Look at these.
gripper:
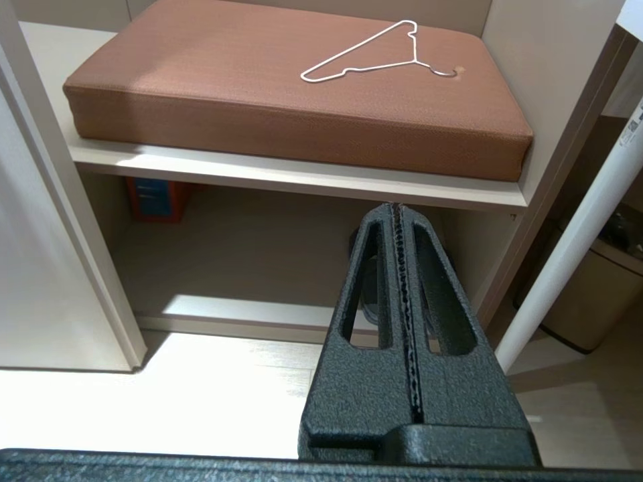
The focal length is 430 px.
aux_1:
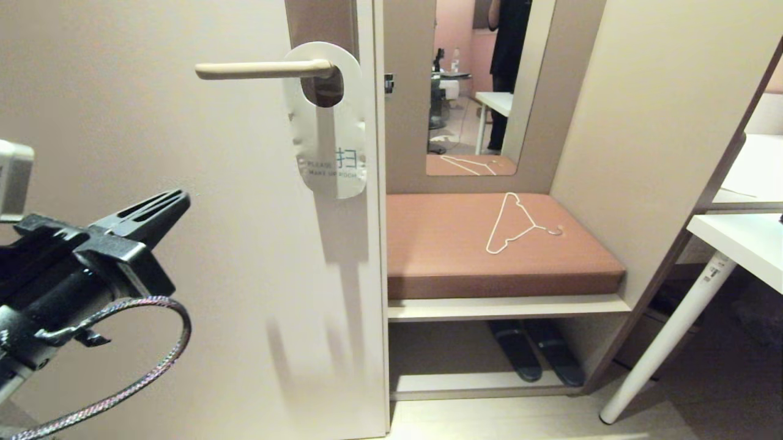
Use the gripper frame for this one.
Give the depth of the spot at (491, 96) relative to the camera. 67.6 cm
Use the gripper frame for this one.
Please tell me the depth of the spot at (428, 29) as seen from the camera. 88.4 cm
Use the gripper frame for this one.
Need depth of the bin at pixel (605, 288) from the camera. 80.0 cm
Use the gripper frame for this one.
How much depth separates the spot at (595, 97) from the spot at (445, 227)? 56.6 cm
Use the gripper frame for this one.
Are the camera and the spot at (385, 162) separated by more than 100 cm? no
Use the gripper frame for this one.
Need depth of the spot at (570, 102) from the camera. 51.9 cm
